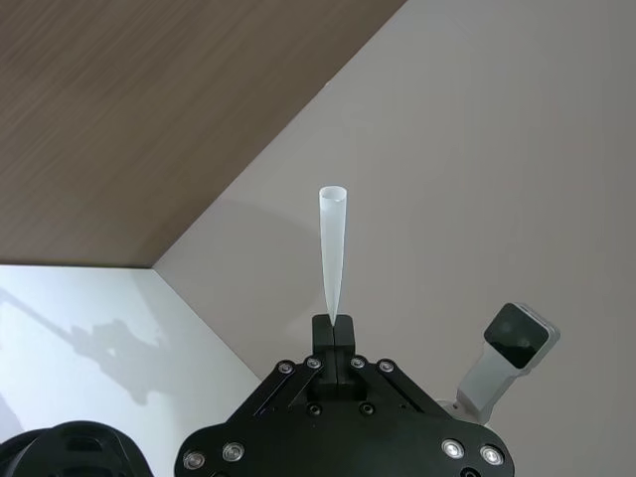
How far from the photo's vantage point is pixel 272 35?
0.480m

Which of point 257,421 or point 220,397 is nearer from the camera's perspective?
point 257,421

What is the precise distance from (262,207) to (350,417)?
60.4 centimetres

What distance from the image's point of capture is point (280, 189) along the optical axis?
712mm

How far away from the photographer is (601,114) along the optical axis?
60.9cm

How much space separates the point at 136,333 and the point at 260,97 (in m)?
0.375

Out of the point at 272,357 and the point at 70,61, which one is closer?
the point at 70,61

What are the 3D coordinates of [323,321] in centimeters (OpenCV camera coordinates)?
(0.3, 3.5, 17.0)

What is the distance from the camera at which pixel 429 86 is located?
66.4cm

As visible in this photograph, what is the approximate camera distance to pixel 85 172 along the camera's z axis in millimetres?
423

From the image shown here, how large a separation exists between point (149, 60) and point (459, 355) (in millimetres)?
617

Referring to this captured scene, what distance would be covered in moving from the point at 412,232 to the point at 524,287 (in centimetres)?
20.1

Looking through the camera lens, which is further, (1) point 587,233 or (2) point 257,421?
(1) point 587,233

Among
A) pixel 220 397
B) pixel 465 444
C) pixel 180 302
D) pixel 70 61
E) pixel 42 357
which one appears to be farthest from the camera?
pixel 180 302

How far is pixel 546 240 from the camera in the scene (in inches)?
24.75

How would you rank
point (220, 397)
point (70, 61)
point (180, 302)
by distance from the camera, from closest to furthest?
1. point (70, 61)
2. point (220, 397)
3. point (180, 302)

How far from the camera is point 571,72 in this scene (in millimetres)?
616

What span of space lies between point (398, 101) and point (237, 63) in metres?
0.315

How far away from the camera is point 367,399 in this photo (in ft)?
0.492

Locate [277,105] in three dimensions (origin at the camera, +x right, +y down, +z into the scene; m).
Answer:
(-0.063, -0.217, 0.628)

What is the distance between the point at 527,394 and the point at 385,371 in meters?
0.607

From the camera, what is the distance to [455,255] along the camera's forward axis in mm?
662

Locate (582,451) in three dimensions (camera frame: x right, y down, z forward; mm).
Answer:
(417, 331, 607)
